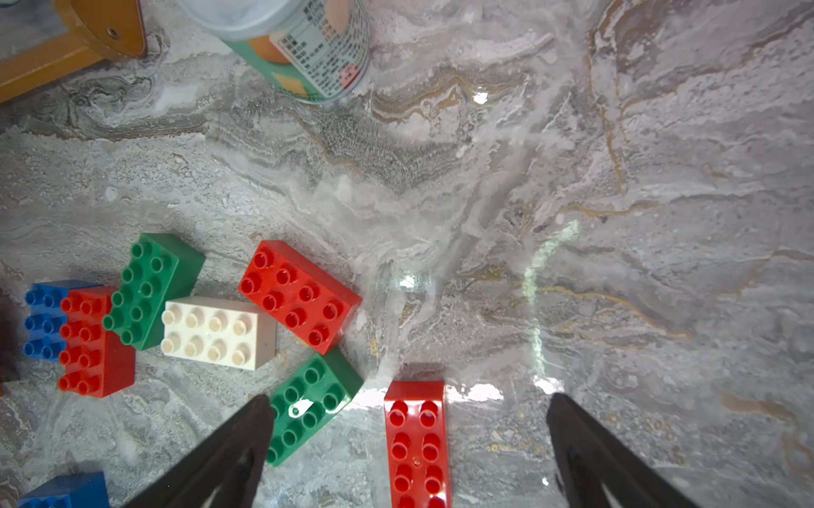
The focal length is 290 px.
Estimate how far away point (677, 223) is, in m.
0.14
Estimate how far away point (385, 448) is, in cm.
17.3
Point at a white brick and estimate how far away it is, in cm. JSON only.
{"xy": [204, 323], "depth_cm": 17.1}
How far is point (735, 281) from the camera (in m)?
0.14
